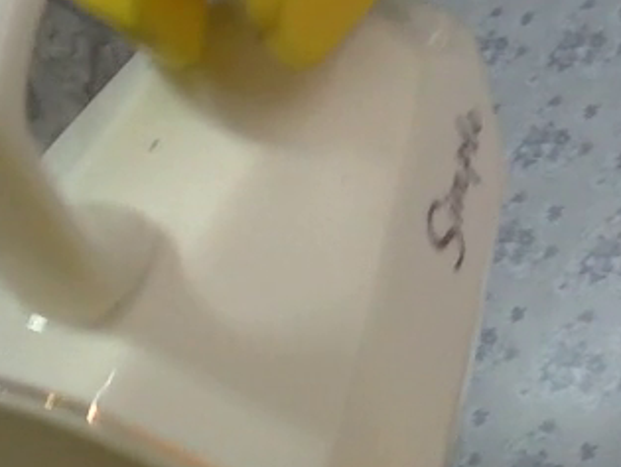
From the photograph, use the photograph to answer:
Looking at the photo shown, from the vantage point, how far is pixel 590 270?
593 mm

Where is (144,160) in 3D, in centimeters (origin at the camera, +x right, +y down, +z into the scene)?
(-2.1, -0.9, 9.7)

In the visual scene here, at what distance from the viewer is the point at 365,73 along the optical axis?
11.4 centimetres

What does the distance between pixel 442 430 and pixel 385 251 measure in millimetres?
25

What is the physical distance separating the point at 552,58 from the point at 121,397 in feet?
2.137

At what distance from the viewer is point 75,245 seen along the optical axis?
0.074 metres

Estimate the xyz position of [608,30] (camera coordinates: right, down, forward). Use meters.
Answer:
(0.243, -0.167, 0.639)

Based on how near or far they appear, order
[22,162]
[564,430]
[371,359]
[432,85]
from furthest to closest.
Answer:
1. [564,430]
2. [432,85]
3. [371,359]
4. [22,162]

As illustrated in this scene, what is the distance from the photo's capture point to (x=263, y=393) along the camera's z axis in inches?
3.30

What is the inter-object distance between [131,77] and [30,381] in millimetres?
49

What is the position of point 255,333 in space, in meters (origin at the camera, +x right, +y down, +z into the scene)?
(-0.006, 0.011, 0.087)

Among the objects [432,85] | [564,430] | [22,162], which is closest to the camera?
[22,162]

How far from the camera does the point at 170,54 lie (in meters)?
0.094

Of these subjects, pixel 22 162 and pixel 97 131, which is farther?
pixel 97 131

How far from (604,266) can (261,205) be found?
54.3 centimetres

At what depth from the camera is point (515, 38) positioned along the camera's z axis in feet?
2.270

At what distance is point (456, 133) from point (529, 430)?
1.683 feet

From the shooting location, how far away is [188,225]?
9.0 cm

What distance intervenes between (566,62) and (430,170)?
59.1 centimetres

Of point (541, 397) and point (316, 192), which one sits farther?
point (541, 397)

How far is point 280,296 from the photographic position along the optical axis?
0.090 meters

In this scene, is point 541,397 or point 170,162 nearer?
point 170,162

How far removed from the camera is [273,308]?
89 millimetres
